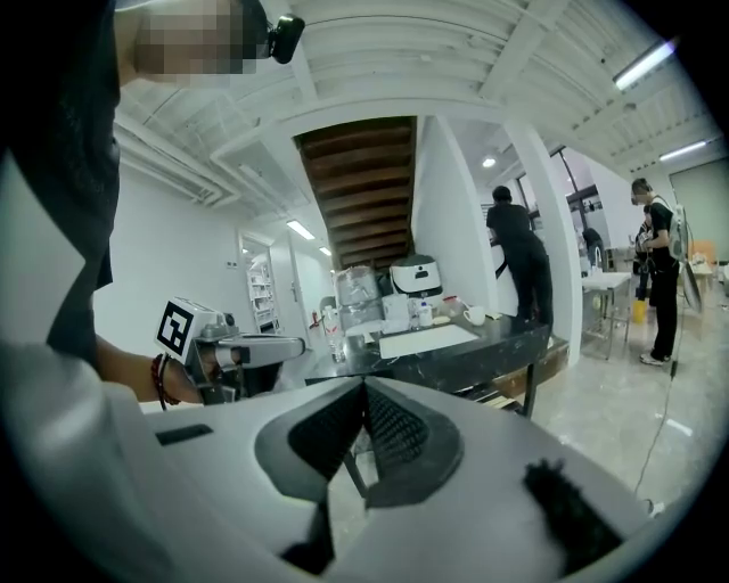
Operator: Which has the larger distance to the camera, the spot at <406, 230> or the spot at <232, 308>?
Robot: I think the spot at <406, 230>.
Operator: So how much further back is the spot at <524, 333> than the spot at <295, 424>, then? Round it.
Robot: 0.47m.
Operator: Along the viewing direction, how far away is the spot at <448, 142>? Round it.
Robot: It's about 1.18m away.
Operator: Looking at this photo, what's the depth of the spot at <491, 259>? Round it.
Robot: Approximately 1.19m.
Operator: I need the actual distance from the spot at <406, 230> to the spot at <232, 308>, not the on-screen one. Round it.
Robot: It comes to 2.75m.
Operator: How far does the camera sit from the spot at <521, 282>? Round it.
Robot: 1.31m.
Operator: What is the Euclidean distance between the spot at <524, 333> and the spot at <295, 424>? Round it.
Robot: Looks like 0.82m.
